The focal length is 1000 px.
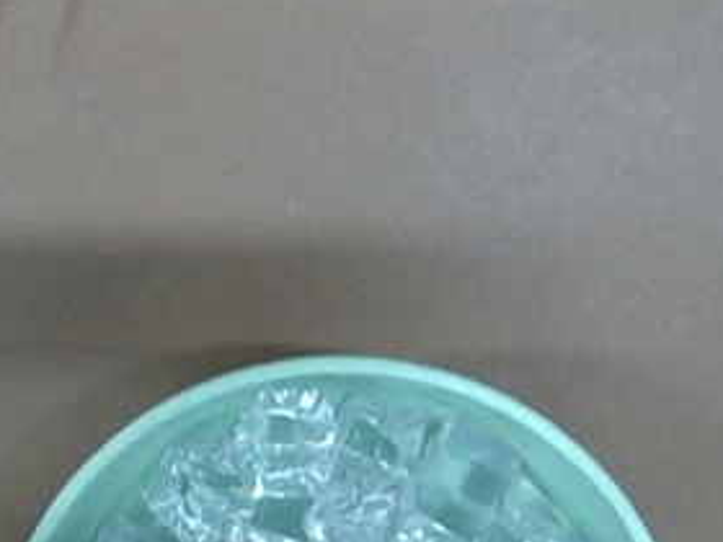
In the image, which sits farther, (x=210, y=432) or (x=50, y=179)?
(x=50, y=179)

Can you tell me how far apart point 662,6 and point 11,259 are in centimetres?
16.7

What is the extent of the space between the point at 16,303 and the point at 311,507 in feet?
0.290

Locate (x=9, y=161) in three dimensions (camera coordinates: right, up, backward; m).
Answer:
(-0.084, 0.026, -0.241)

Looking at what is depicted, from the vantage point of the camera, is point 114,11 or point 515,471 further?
point 114,11

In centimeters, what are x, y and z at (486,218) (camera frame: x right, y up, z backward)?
(3.0, 1.3, -23.9)

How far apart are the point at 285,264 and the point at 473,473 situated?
0.068m

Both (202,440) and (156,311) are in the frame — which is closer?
(202,440)

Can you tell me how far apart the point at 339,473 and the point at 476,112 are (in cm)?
9.0

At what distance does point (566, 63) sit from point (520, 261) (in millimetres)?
49

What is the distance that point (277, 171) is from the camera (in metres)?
0.240

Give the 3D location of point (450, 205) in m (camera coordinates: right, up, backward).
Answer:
(0.021, 0.016, -0.239)

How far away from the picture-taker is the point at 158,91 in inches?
9.40

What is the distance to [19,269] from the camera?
24.3 centimetres

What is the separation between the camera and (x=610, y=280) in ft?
0.786

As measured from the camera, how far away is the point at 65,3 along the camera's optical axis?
23.8cm

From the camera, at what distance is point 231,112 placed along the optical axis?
0.784ft

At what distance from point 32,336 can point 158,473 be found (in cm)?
5.8

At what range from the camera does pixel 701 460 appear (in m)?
0.242

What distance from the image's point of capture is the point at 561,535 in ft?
0.700

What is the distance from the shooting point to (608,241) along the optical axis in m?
0.239
